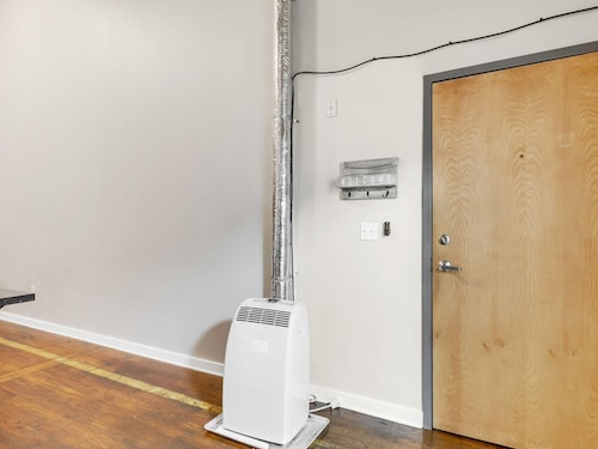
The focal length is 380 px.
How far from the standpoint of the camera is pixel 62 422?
2.26 meters

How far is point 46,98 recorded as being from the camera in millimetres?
4185

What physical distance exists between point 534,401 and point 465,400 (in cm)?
34

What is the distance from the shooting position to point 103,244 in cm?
371

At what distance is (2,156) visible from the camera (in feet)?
15.1

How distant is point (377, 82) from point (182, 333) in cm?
253

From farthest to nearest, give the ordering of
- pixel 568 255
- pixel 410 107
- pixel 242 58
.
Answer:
pixel 242 58
pixel 410 107
pixel 568 255

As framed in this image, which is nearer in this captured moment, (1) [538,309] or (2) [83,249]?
(1) [538,309]

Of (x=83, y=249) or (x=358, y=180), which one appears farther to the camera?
(x=83, y=249)

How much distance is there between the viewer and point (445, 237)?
88.3 inches

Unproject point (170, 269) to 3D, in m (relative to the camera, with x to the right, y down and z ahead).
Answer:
(-1.14, 0.40, 3.30)

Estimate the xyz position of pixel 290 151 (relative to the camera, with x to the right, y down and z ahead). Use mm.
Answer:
(-62, -496, 2564)

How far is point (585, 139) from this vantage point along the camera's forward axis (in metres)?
1.91

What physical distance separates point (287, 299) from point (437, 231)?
3.35 ft

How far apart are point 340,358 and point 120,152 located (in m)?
2.78

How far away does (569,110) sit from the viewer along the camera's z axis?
195 cm

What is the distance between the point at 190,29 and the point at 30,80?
8.12 ft

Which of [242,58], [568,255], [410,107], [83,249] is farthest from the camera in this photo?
[83,249]

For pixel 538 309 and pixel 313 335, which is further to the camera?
pixel 313 335

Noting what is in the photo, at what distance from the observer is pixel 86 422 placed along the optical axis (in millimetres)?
2270

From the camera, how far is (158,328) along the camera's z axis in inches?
132

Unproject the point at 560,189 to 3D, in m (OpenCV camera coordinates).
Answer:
(1.35, -0.18, 1.96)

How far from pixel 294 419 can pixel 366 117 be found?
1.88 meters
